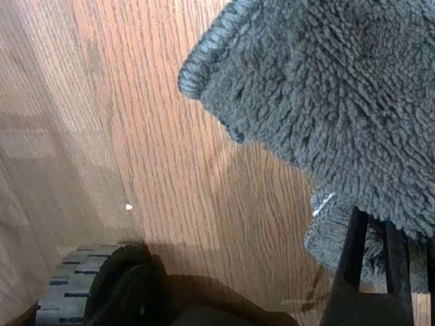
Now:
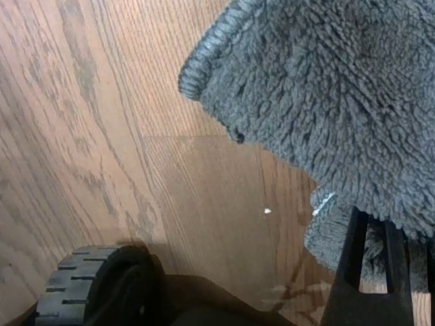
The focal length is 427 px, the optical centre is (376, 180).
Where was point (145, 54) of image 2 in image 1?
out of view
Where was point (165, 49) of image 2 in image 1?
[3, 40]
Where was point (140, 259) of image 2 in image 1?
on the gripper
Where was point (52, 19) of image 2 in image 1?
out of view
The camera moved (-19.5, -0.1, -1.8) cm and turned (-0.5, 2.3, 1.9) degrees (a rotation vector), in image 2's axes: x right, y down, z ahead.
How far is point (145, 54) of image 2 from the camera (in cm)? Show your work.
In image 1: out of view, so can't triangulate
Depth by eye ≈ 44.7 cm
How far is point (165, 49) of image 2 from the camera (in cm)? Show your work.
In image 1: (3, 40)
Lens distortion: too large to triangulate
Depth by eye ≈ 44.5 cm
